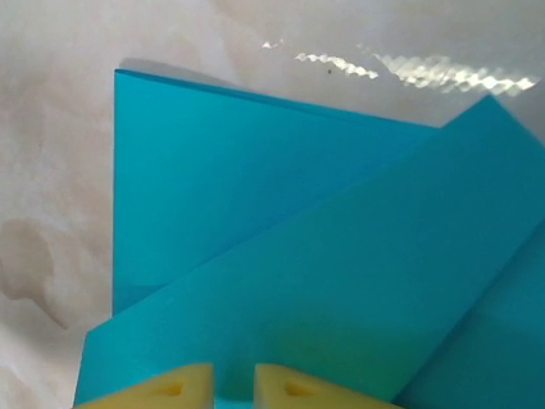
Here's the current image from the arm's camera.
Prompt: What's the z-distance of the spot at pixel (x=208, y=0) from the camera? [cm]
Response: Its depth is about 8.0 centimetres.

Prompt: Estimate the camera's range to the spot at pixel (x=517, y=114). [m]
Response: Approximately 0.061 metres.

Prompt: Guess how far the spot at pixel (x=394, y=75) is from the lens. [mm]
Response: It's roughly 67 millimetres from the lens.

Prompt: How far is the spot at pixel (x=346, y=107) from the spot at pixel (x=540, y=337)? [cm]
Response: Around 3.8 centimetres, point to point.

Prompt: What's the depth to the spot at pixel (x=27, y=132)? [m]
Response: 0.118 metres.

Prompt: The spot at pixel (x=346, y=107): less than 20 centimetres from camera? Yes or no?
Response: Yes.

